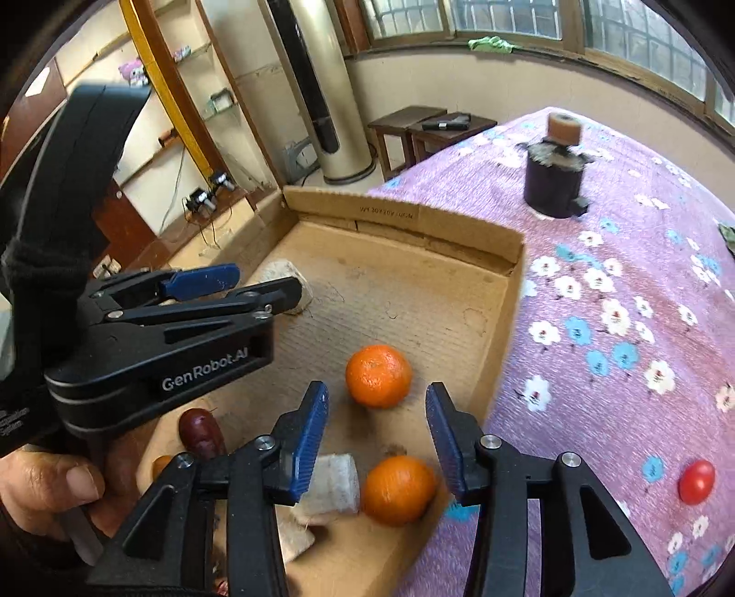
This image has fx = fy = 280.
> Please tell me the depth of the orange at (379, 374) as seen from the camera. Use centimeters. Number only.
13.5
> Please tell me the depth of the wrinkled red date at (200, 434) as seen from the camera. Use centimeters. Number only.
13.0
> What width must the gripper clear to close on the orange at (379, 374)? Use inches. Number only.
1.3
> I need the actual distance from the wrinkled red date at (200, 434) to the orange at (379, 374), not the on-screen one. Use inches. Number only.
4.3
